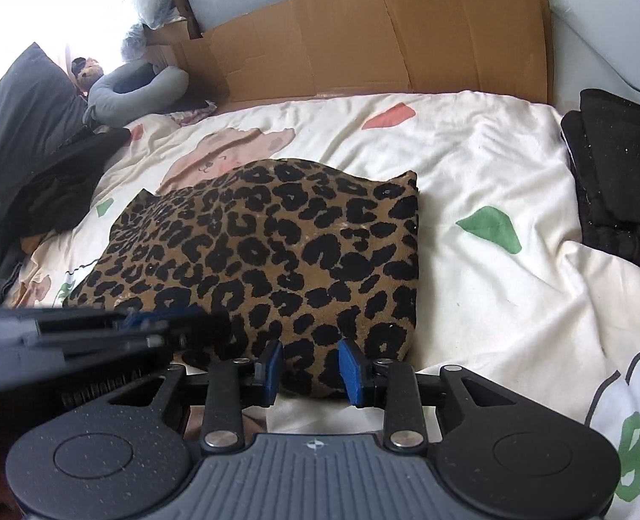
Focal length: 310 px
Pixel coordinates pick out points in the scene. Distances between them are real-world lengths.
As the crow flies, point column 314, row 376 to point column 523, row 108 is 39.2 cm.
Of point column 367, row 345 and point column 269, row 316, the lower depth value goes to point column 367, row 345.
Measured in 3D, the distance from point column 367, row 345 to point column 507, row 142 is 26.7 cm.
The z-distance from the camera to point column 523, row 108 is 30.2 cm.
